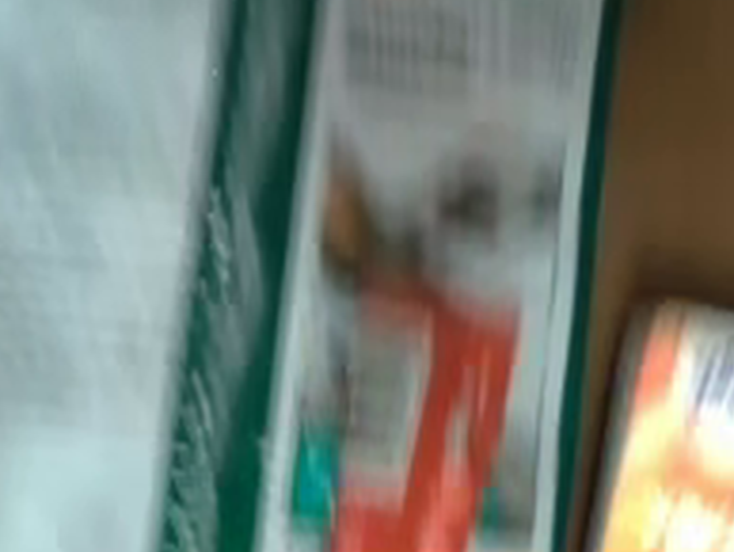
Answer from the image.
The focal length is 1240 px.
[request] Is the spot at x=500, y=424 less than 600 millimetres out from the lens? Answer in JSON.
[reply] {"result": true}
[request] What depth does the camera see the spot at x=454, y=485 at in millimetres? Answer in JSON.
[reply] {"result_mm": 250}
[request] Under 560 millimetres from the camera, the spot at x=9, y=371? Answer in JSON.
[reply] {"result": true}
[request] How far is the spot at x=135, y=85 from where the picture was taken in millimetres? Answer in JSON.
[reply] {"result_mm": 262}
